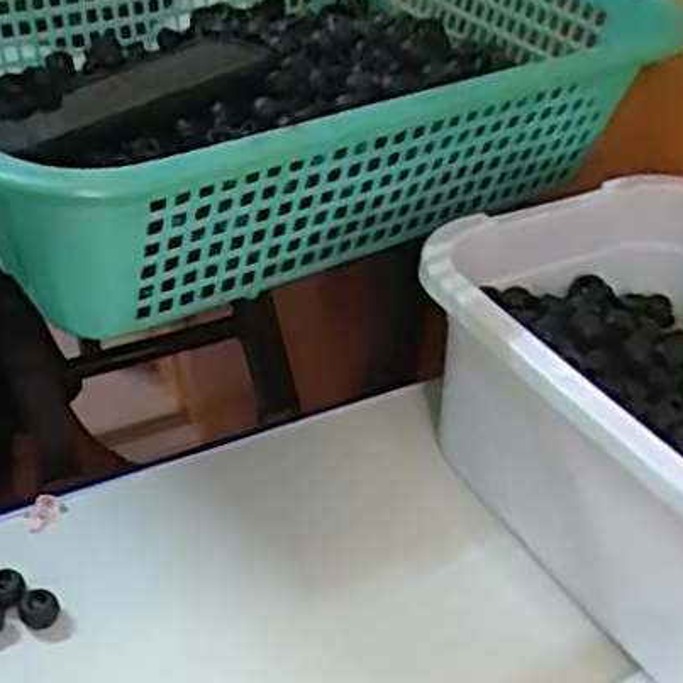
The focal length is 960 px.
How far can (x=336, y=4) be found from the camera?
0.654 meters

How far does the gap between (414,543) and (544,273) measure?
0.162 m

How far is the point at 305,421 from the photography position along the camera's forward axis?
1.758 ft

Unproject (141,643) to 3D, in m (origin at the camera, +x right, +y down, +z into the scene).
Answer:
(-0.088, 0.133, 0.411)

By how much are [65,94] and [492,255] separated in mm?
270

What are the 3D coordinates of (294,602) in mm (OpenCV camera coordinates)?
(-22, 119, 430)

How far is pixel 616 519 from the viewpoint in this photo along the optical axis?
15.55 inches

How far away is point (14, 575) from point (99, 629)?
0.047m

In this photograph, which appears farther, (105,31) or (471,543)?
(105,31)

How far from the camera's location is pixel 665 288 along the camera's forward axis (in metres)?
0.559

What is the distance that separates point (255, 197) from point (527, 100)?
0.148 m

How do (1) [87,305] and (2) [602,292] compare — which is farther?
(2) [602,292]

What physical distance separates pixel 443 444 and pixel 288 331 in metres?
0.318

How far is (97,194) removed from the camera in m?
0.329

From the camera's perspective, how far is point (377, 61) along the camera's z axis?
54.1 cm

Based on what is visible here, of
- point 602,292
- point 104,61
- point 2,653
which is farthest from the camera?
point 104,61

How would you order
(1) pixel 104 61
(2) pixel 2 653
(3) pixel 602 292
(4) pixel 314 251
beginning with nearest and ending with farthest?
(2) pixel 2 653 < (4) pixel 314 251 < (3) pixel 602 292 < (1) pixel 104 61

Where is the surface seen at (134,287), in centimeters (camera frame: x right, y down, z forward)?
(-8.5, -2.2, 39.2)

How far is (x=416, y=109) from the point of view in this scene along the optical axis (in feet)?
1.341

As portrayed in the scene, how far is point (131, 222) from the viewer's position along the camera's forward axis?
35.2 cm

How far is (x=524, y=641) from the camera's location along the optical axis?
17.40 inches

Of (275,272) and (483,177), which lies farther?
(483,177)

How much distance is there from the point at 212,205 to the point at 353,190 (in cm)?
7.7
